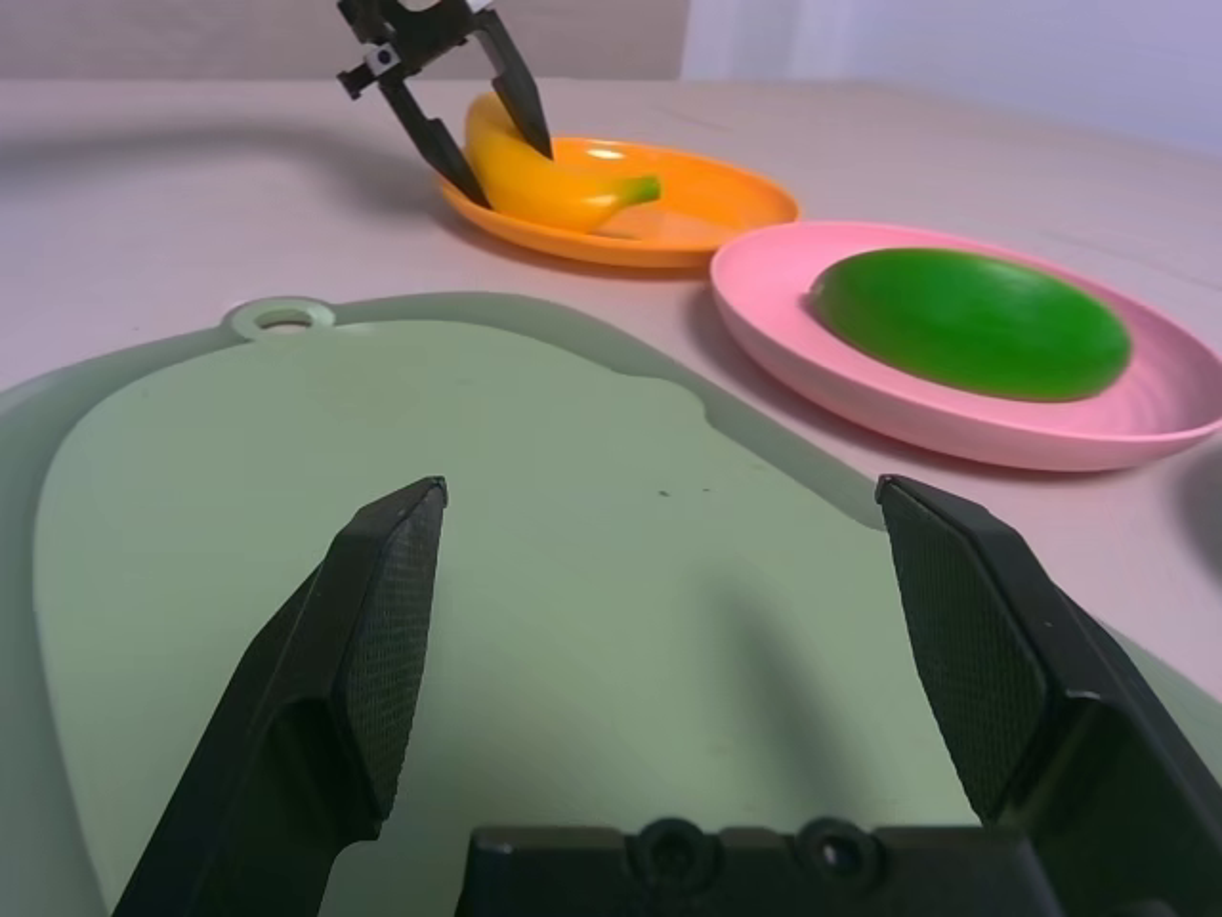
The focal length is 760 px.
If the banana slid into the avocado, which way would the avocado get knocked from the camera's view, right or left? right
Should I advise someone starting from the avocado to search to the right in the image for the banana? no
